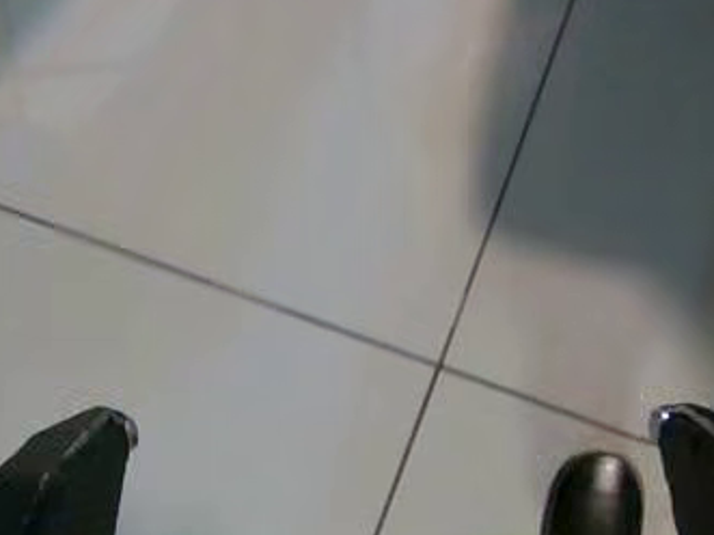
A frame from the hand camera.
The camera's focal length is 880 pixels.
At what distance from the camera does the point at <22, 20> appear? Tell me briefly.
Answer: 77.5 centimeters or so.
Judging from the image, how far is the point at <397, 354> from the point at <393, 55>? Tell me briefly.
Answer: Roughly 24.2 centimeters.
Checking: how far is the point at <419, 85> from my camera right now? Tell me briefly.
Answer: I'd estimate 72.3 centimeters.
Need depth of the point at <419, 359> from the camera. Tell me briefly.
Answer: The point at <419, 359> sits about 70.1 centimeters away.
